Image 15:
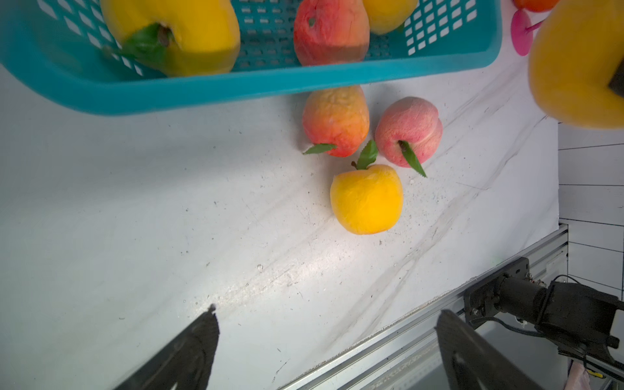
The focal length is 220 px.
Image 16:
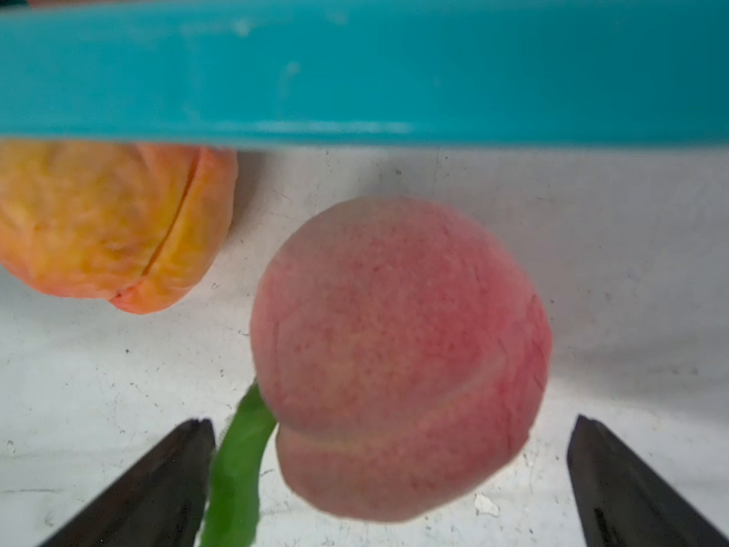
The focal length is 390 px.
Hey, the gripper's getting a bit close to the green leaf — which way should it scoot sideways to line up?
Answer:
left
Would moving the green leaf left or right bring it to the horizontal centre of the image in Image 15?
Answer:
left
